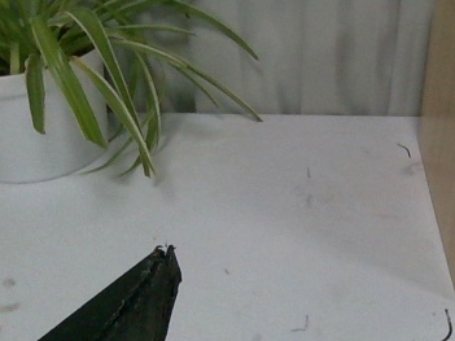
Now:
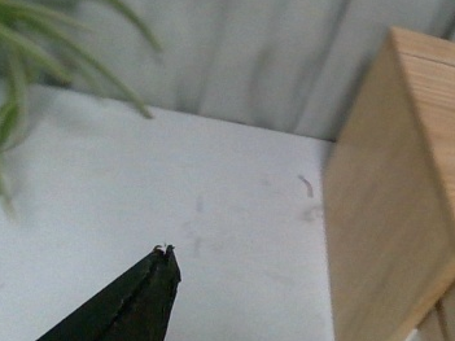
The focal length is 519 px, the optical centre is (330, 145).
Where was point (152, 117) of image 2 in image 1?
[262, 120]
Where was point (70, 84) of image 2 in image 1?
[194, 106]
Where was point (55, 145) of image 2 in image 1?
[187, 148]
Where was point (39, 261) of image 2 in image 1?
[182, 221]
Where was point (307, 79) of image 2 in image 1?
[386, 55]
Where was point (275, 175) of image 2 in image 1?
[375, 146]
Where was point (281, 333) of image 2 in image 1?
[394, 256]
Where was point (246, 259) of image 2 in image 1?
[355, 207]
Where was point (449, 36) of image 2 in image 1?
out of view
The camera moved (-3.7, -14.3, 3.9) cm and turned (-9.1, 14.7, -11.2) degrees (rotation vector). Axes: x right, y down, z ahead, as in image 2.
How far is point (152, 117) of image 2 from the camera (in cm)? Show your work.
Match in image 1: (262, 120)
Lens distortion: small
With the camera's turn undone = (262, 120) rotated by (9.1, -14.7, 11.2) degrees = (131, 3)
Disparity in y = 3 - 117 = -114 px
Pixels from centre = 3 - 145 = -142 px
Depth = (focal length * move down - pixels from centre * move ahead) / disparity = (519 * (-14.3) - (-142) * 3.9) / (-114) = (-7421.7 - (-553.8)) / (-114) = -6867.9 / (-114) = 60.2 cm
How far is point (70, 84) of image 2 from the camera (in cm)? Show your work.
Match in image 1: (194, 106)
Lens distortion: small
With the camera's turn undone = (194, 106) rotated by (9.1, -14.7, 11.2) degrees = (52, -32)
Disparity in y = -32 - 84 = -116 px
Pixels from centre = -32 - 145 = -177 px
Depth = (focal length * move down - pixels from centre * move ahead) / disparity = (519 * (-14.3) - (-177) * 3.9) / (-116) = (-7421.7 - (-690.3)) / (-116) = -6731.4 / (-116) = 58.0 cm
